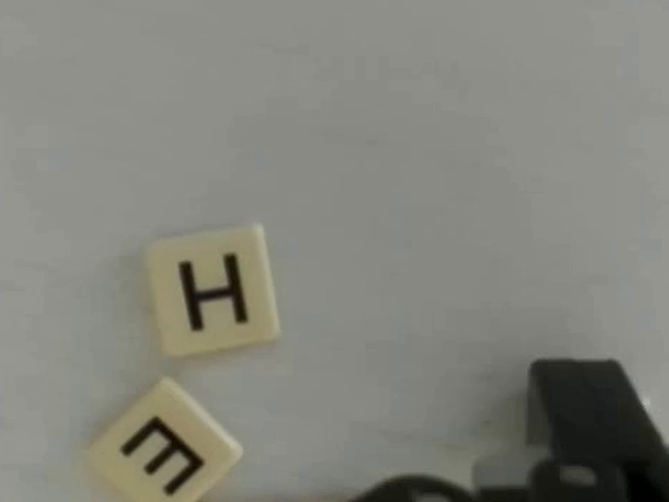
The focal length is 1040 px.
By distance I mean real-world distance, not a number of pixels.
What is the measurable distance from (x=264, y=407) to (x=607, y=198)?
0.219 feet

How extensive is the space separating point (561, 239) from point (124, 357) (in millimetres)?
75

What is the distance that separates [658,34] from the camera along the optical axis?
16.9 centimetres

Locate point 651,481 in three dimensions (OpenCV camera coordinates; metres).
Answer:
(0.039, 0.028, 0.124)

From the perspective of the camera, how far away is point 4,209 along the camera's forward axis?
167 millimetres

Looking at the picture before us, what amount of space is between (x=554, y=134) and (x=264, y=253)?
5.1 centimetres

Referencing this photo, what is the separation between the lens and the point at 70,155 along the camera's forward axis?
0.546 ft

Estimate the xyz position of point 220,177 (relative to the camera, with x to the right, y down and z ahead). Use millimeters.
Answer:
(-18, -12, 168)

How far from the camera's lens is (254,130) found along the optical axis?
0.549ft

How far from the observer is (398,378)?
17.4 centimetres

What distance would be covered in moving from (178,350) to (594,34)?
0.084 meters

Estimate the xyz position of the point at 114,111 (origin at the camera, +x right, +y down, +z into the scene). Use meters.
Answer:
(-0.034, -0.022, 0.166)

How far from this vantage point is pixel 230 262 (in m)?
0.166

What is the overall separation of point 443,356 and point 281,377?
0.089 ft

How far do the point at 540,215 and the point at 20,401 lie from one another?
0.090 metres

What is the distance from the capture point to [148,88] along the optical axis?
0.166 meters

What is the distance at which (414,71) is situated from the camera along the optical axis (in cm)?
16.7

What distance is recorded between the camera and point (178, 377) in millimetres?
171
